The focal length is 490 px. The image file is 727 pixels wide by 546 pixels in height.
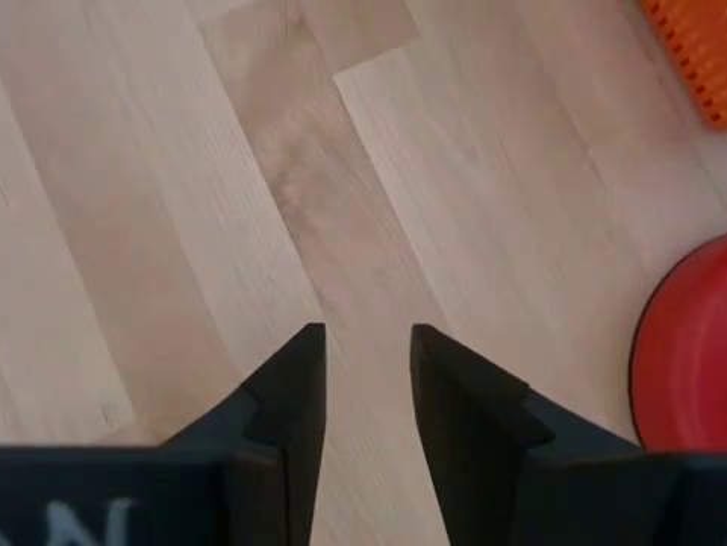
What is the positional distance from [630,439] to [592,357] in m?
0.037

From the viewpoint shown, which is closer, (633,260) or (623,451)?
(623,451)

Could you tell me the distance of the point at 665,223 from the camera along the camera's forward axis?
9.03 inches

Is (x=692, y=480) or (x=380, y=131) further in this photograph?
(x=380, y=131)

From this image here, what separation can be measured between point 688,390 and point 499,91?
15.0 cm

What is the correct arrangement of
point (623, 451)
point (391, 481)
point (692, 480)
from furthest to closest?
point (391, 481), point (623, 451), point (692, 480)

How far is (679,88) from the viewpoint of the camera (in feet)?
0.778

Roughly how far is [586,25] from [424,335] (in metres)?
0.211

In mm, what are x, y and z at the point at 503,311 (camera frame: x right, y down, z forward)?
(61, 17, 219)

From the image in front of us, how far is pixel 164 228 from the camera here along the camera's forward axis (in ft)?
0.691

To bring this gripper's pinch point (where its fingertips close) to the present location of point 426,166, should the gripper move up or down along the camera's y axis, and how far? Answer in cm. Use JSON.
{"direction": "up", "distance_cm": 6.7}

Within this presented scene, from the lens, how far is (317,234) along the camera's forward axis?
216mm

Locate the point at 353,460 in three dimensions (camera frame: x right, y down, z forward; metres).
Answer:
(-0.005, 0.079, 0.207)

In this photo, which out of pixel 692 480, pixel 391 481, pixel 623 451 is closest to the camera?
pixel 692 480

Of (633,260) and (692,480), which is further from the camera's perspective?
(633,260)

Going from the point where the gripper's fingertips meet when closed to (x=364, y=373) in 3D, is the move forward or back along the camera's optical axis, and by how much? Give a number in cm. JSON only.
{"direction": "forward", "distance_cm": 10.1}

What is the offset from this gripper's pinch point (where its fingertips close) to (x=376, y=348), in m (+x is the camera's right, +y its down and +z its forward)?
(0.003, 0.014, 0.103)

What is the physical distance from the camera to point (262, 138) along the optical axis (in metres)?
0.219

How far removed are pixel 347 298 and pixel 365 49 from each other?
116 millimetres

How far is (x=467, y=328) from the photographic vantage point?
0.217 meters

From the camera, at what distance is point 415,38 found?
0.230 meters

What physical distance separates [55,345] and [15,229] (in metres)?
0.055

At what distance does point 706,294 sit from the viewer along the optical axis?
21.0 centimetres

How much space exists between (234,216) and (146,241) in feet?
0.133

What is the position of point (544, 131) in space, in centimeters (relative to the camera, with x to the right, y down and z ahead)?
(8.2, -6.5, 23.0)

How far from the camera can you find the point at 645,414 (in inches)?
8.50

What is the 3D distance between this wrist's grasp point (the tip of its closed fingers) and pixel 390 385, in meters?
0.106
